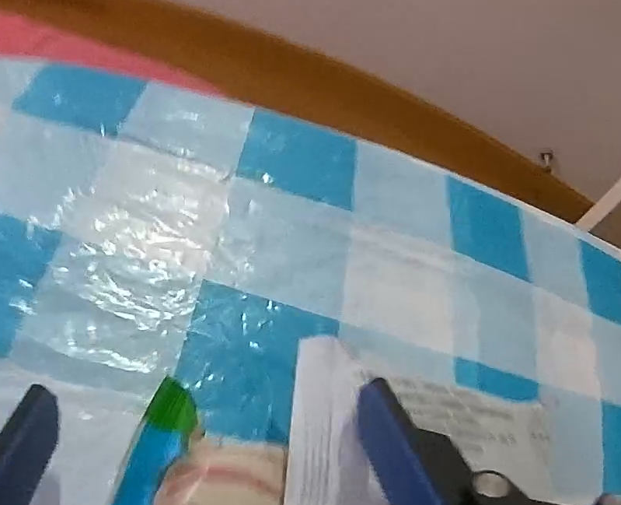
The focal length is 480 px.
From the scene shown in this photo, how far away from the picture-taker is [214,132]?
8.67 inches

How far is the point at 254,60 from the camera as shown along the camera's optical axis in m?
1.30

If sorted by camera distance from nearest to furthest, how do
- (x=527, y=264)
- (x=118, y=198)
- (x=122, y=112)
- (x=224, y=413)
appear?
1. (x=224, y=413)
2. (x=118, y=198)
3. (x=122, y=112)
4. (x=527, y=264)

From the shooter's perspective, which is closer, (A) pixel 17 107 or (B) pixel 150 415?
(B) pixel 150 415

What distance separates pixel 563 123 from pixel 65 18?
151.2cm

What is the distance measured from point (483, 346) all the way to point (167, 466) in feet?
0.51

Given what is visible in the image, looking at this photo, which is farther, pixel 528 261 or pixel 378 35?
pixel 378 35

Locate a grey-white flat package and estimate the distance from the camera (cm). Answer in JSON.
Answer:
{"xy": [337, 503], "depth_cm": 11.2}

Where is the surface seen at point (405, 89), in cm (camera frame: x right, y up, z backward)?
(28.6, 46.0, -129.9)

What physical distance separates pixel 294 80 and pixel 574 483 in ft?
4.27

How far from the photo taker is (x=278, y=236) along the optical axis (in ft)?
0.66

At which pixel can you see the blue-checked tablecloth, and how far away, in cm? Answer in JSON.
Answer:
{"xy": [75, 254], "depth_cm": 16.2}

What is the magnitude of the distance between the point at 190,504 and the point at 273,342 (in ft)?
0.26

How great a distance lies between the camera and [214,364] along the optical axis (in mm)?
161

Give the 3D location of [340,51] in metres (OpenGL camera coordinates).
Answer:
(0.104, 0.555, -1.255)

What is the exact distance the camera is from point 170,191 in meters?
0.19

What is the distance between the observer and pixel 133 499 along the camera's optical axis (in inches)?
4.14

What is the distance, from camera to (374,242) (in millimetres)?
219

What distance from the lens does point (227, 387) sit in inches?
6.26
